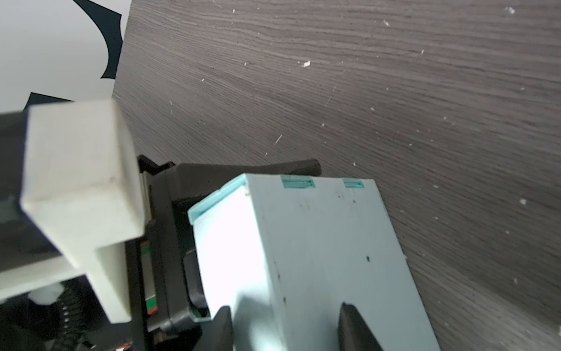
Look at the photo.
- pixel (273, 0) camera distance: 235 millimetres
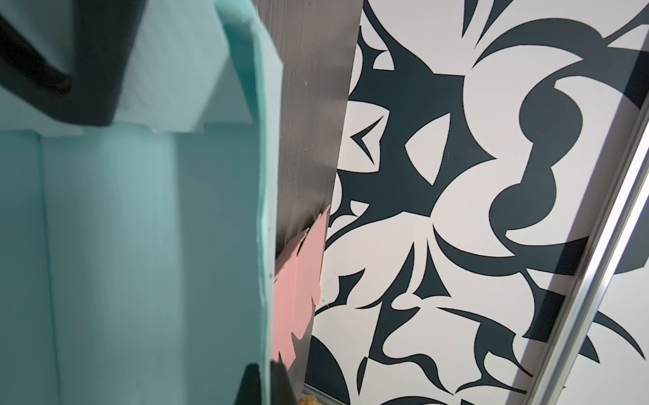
- pixel (1, 81) camera distance: 57 millimetres
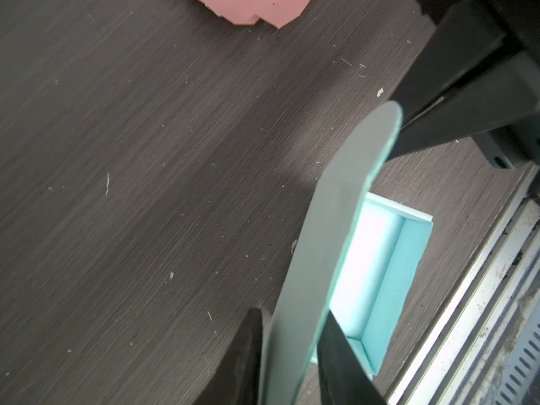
- pixel (24, 154) camera distance: 262 millimetres
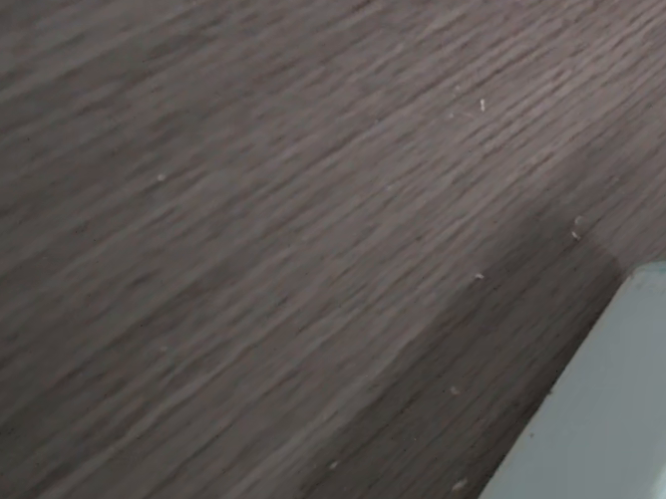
- pixel (136, 376) camera distance: 118 millimetres
